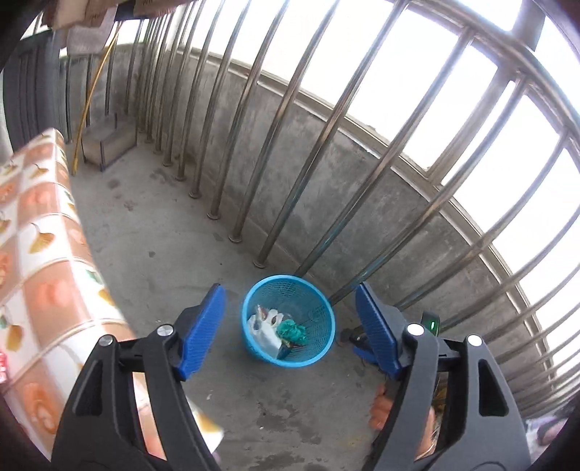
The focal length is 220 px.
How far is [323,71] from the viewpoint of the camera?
0.48 metres

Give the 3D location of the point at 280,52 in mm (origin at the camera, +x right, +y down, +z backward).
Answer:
(-28, -550, -522)

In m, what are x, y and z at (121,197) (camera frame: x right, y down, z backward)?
(-0.750, -0.155, -0.785)

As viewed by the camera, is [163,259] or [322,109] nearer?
[322,109]

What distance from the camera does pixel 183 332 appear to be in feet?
0.23

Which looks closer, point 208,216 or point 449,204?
point 449,204

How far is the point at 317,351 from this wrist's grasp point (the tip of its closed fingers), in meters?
0.47

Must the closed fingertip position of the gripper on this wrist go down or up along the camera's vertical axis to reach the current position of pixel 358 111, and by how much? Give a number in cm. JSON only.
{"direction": "up", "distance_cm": 35.5}

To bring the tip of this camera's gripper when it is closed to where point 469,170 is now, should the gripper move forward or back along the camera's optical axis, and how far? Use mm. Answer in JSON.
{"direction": "forward", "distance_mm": 237}

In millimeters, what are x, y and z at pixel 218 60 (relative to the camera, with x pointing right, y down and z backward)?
(-278, -672, -652)

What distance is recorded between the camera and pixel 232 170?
0.89m

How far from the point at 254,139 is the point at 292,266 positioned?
52.1 centimetres

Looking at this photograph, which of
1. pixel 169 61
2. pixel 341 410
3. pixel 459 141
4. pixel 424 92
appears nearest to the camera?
pixel 424 92

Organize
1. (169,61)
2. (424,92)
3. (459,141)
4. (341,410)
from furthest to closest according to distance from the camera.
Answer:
(169,61)
(341,410)
(459,141)
(424,92)

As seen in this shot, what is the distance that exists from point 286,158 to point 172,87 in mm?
770

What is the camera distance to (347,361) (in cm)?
70.8

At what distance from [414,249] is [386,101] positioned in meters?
0.43

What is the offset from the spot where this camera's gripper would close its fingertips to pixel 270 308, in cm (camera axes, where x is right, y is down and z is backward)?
(-5.6, 19.3, -50.8)

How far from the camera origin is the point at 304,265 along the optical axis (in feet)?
2.23

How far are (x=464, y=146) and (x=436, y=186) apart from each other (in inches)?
6.56

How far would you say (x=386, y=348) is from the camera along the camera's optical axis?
6.8 cm

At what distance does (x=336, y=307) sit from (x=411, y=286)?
12.32 inches

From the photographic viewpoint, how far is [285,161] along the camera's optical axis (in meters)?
0.73

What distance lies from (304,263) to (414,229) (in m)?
0.34

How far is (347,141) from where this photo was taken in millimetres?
583

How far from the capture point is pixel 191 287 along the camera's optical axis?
68.6 centimetres
